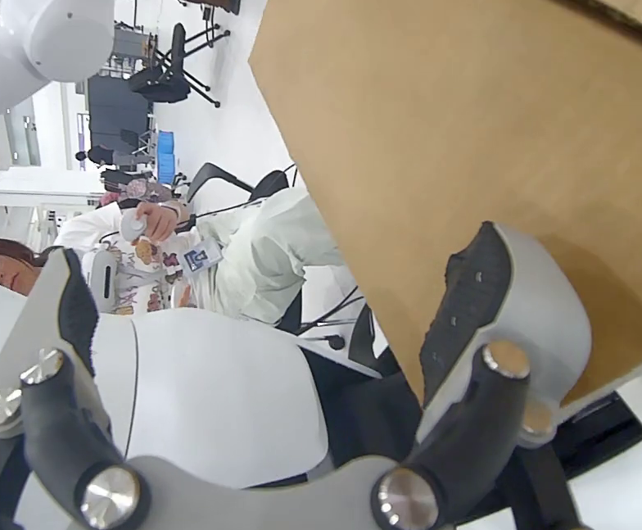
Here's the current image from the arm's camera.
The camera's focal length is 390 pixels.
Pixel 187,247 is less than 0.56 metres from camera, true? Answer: No
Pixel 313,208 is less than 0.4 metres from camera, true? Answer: No
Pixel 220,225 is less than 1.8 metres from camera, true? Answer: Yes
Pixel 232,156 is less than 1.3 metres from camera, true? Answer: No
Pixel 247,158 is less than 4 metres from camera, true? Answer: Yes
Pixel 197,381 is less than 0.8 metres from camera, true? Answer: Yes
